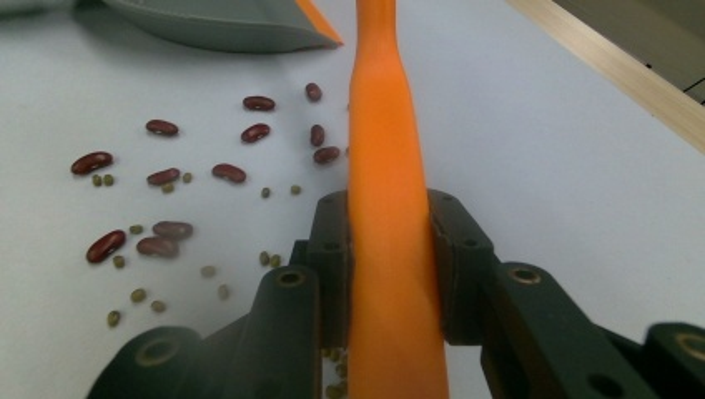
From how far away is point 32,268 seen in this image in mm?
141

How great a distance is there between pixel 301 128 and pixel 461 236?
5.63 inches

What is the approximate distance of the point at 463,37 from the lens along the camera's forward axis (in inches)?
10.99

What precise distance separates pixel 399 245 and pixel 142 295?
0.362 feet

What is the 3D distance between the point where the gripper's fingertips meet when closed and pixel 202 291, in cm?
8.1

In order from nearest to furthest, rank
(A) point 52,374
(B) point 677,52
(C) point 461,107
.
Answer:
(A) point 52,374 → (C) point 461,107 → (B) point 677,52

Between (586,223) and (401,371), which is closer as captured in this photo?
(401,371)

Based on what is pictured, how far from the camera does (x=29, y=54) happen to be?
0.680 feet

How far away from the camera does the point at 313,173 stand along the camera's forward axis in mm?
185

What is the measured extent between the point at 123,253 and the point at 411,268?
0.128m

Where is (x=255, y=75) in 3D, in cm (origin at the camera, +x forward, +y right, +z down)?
(22.2, -6.0, -7.6)

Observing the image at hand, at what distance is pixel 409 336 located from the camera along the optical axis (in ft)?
0.241

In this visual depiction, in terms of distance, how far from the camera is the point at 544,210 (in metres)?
0.191

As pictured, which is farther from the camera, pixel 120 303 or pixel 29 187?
pixel 29 187

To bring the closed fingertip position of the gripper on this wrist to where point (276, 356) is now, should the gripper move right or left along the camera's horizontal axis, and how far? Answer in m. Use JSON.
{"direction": "left", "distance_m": 0.019}

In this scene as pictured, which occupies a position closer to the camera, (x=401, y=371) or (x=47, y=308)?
(x=401, y=371)

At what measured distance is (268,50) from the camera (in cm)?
23.1

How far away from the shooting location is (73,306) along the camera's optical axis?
0.135 metres

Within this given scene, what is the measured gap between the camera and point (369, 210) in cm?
8.4

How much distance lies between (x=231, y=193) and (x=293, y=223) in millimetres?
33

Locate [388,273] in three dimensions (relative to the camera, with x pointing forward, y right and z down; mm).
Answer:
(80, 8, 17)

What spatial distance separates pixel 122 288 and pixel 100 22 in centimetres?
18.9

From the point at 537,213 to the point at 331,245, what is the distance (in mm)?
151

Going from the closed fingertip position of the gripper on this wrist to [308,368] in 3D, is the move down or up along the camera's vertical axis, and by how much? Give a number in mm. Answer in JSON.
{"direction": "down", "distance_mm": 16}

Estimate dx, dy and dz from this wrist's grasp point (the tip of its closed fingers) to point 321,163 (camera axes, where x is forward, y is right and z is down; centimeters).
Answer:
(7.6, -2.5, -2.5)

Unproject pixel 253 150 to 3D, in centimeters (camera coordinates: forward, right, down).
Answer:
(18.9, -5.1, -2.5)

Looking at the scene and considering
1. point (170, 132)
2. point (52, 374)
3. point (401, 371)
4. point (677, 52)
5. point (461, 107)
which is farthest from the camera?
point (677, 52)
